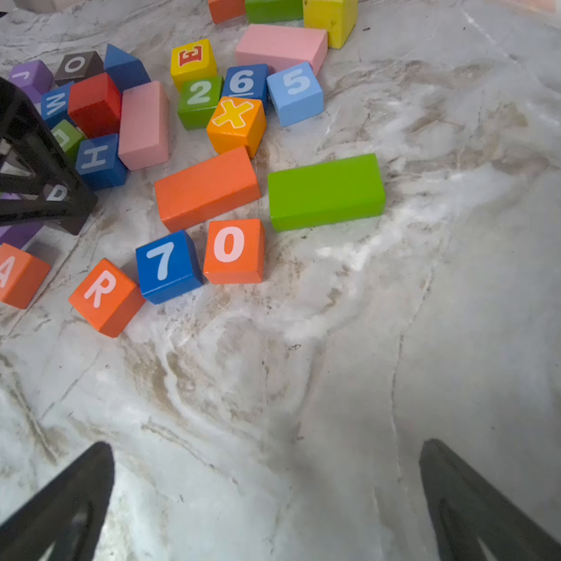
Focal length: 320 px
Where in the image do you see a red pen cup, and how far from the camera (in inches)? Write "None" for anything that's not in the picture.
None
